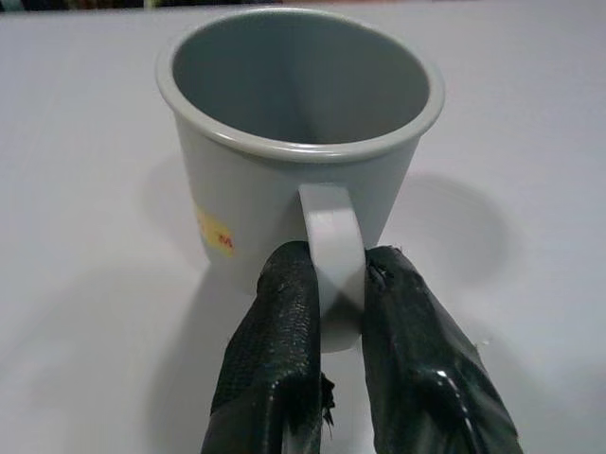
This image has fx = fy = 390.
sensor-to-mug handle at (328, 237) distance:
82mm
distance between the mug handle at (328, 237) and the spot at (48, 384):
149mm
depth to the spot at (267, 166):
91mm
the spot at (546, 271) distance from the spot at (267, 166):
186mm
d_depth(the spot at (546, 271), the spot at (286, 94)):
47mm
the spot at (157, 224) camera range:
213mm
